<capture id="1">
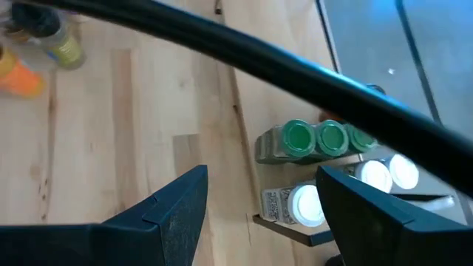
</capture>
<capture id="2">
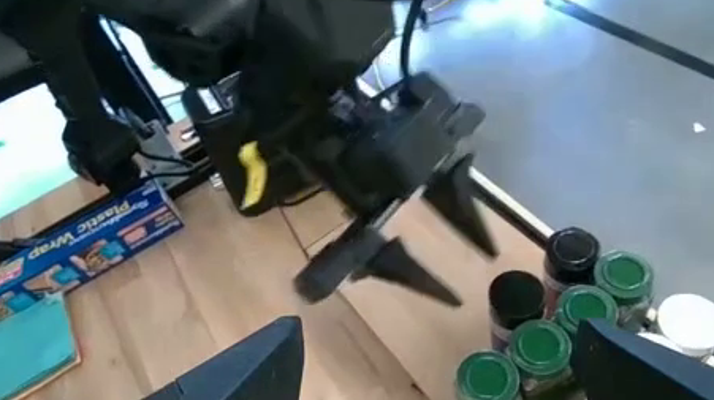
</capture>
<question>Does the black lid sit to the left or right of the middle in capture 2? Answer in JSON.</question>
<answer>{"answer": "right"}</answer>
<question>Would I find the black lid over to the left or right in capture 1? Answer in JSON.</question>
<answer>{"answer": "left"}</answer>
